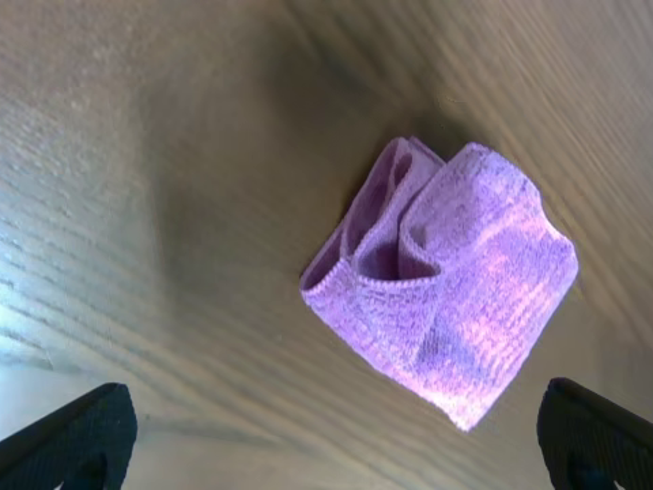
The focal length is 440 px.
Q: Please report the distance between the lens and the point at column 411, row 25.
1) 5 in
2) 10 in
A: 2
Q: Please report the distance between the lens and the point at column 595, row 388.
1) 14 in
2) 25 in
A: 1
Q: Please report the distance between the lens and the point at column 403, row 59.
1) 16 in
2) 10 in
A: 2
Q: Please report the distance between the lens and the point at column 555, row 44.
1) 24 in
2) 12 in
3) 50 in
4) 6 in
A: 2
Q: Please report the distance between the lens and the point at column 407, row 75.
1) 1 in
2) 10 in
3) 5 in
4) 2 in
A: 2
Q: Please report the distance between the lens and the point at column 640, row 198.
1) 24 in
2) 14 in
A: 2
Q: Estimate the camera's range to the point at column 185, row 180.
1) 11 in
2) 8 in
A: 2
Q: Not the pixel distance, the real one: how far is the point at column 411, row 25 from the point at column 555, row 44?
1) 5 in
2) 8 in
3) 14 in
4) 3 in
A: 1
